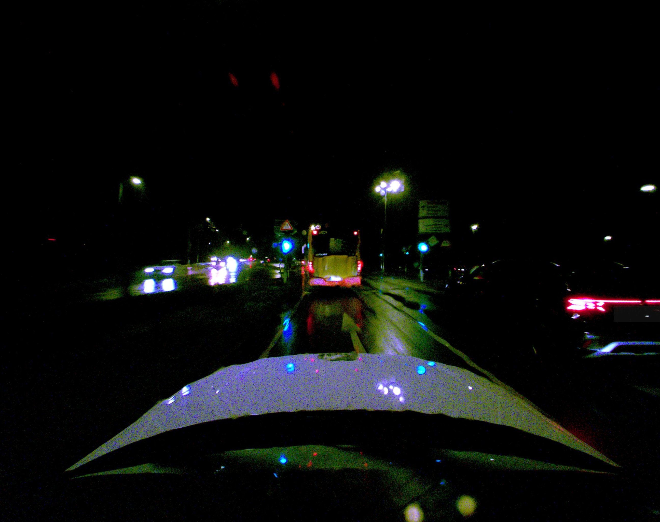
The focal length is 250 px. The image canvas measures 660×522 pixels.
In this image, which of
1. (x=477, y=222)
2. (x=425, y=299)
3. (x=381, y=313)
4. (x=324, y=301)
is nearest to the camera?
(x=381, y=313)

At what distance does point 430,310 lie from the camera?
7.40 m

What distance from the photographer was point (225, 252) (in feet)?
21.0

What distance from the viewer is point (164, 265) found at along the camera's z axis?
21.1 meters

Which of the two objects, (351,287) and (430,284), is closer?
(351,287)

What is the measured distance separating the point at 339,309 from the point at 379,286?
3.62 meters

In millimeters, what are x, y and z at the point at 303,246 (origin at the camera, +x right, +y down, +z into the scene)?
(-7295, -2955, 57530)

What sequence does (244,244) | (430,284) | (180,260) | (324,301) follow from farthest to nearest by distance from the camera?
(180,260) → (430,284) → (324,301) → (244,244)

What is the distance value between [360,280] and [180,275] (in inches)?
732

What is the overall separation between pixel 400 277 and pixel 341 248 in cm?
1059

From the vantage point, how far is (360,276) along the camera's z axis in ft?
37.2

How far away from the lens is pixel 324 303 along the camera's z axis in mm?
11088

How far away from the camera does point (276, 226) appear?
16350 mm

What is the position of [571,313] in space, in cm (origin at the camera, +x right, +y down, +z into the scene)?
(308, 69, 321)

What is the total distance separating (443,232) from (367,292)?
9.07 metres

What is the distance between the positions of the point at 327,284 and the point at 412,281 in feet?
28.0

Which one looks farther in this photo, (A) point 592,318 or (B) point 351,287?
(B) point 351,287

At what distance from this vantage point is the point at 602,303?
3.05 metres

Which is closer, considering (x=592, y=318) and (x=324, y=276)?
(x=592, y=318)

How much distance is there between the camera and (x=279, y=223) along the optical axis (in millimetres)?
16316

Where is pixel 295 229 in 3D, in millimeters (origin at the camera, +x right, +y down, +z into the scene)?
(-2605, -2011, 16491)

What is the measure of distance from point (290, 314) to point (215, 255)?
2624mm

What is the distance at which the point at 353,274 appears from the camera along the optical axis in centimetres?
1129
